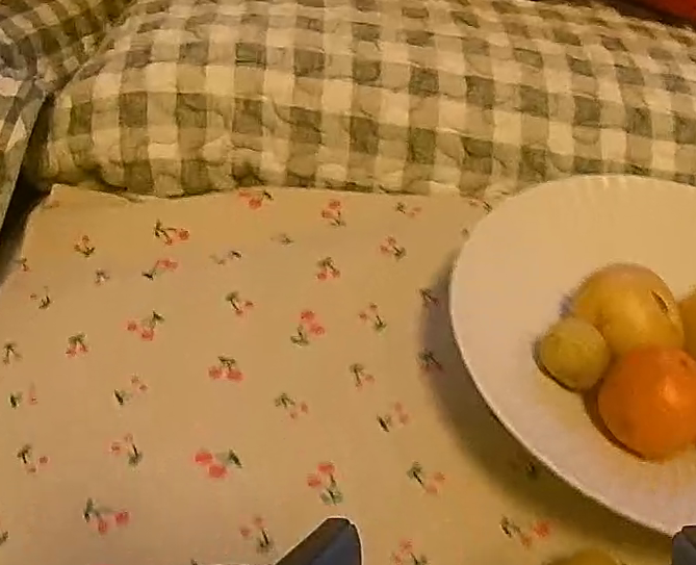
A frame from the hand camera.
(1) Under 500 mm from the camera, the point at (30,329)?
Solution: yes
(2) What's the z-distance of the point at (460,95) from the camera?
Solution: 394 mm
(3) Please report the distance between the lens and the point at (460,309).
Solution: 286 mm
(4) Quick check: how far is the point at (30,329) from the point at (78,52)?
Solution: 223 mm
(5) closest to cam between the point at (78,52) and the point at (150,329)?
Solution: the point at (150,329)
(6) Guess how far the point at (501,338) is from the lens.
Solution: 290 mm
